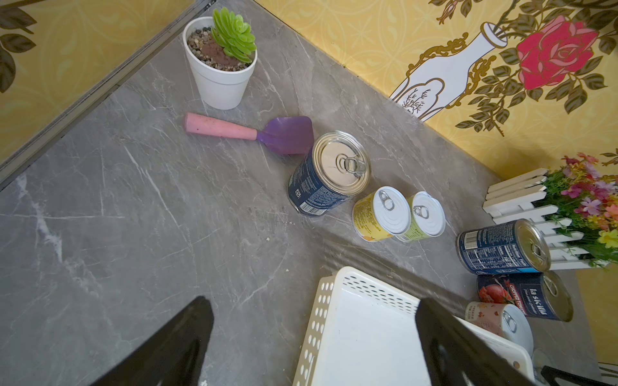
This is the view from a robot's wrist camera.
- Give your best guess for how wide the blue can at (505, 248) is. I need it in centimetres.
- That'd be about 8.4 cm.
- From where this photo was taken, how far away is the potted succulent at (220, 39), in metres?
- Estimated at 0.267 m.
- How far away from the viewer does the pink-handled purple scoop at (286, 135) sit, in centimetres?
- Close to 37.4 cm.
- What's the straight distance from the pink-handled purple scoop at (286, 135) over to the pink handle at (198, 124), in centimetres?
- My estimate is 13.7 cm.
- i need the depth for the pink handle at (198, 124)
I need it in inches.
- 11.8 in.
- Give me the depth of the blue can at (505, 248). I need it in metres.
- Roughly 0.378 m.
